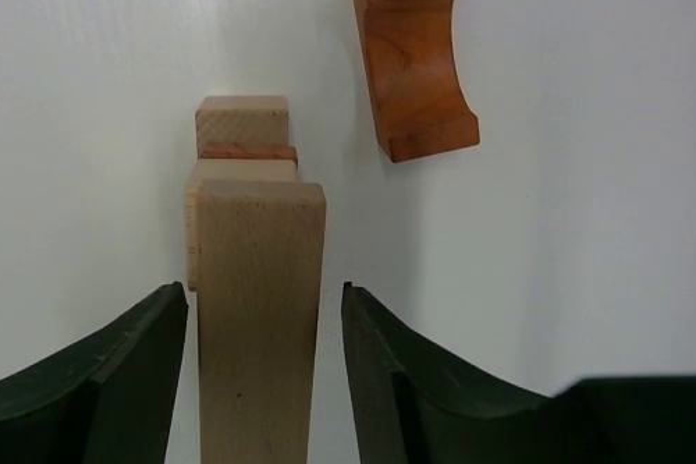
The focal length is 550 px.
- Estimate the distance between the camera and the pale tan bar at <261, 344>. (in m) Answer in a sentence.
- I'd say 0.137 meters.
